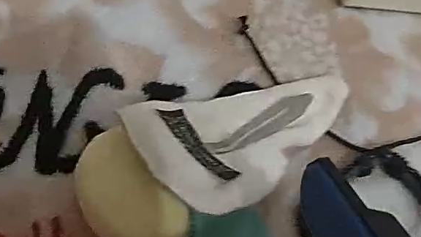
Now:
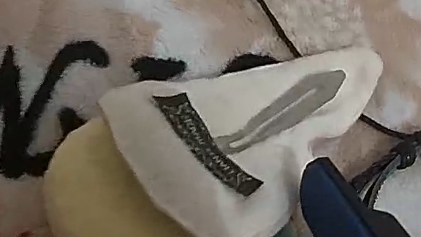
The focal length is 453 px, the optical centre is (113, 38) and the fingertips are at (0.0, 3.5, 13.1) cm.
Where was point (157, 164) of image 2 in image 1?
[163, 161]
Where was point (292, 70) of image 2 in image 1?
[270, 94]
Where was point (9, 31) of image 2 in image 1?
[42, 58]
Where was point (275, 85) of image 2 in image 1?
[255, 106]
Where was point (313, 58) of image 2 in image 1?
[289, 85]
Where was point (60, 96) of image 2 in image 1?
[85, 111]
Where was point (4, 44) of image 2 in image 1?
[38, 69]
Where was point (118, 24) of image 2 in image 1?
[132, 55]
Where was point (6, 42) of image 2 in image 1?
[40, 67]
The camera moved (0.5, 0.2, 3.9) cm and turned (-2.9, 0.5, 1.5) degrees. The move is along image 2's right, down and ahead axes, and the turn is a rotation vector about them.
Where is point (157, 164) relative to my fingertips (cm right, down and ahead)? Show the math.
Same point in image 1: (163, 161)
Lens distortion: small
Without the rotation = (163, 161) rotated by (2.9, -0.5, -1.5) degrees = (161, 135)
Parallax in y = 135 - 164 = -29 px
Pixels from centre = 135 - 38 = 97 px
Depth = (focal length · move down - pixels from centre · move ahead) / parallax = (453 · 0.2 - 97 · 3.9) / (-29) = (90.6 - 378.3) / (-29) = -287.7 / (-29) = 9.9 cm
Right of the camera = (x - centre x) · depth / focal length = (157 - 113) · 9.9 / 453 = 1.0 cm
Down from the camera = (y - centre y) · depth / focal length = (164 - 38) · 9.9 / 453 = 2.8 cm
Offset = (right, down, depth) - fingertips = (1.0, 2.8, 9.9) - (0.0, 3.5, 13.1) = (1.0, -0.7, -3.2) cm
Would the fingertips close on that exact spot? maybe
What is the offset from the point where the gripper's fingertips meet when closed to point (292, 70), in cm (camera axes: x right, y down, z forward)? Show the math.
Same point in image 1: (270, 94)
Lens distortion: large, but it has little effect on this depth
Without the rotation = (270, 94) rotated by (2.9, -0.5, -1.5) degrees = (266, 67)
Parallax in x = 266 - 292 = -26 px
Pixels from centre = 266 - 113 = 153 px
Depth = (focal length · move right - pixels from centre · move ahead) / parallax = (453 · 0.5 - 153 · 3.9) / (-26) = (226.5 - 596.7) / (-26) = -370.2 / (-26) = 14.2 cm
Right of the camera ≈ 6.0 cm
Down from the camera ≈ 1.1 cm
Offset = (right, down, depth) - fingertips = (6.0, 1.1, 14.2) - (0.0, 3.5, 13.1) = (6.0, -2.4, 1.1) cm
Would the fingertips close on that exact spot? no
